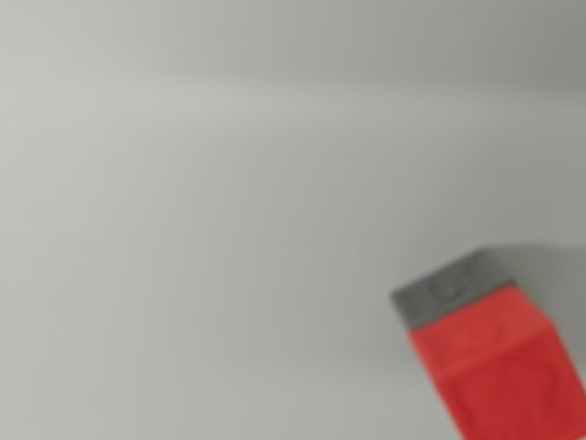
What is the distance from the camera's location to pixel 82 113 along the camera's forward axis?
0.42 meters

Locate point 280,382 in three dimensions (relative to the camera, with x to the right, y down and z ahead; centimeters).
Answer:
(-0.7, 9.1, 45.9)

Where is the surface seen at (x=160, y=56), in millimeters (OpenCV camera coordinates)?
(-67, -83, 418)

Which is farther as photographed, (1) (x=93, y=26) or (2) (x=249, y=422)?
(2) (x=249, y=422)

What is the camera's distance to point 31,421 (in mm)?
458

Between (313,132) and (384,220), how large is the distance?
0.199 ft

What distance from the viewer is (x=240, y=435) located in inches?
18.31

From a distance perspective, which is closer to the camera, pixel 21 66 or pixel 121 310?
pixel 21 66

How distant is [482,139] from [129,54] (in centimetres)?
18.6

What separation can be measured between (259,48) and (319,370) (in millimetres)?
178

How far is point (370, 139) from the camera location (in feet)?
1.42

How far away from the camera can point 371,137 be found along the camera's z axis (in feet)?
1.42

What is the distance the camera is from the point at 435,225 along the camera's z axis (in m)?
0.44

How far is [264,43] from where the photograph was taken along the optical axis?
419 mm

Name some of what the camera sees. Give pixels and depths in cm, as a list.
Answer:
- grey cube (453, 284): 42.6 cm
- red cube (507, 378): 34.8 cm

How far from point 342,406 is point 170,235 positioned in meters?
0.14

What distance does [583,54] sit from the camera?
426mm
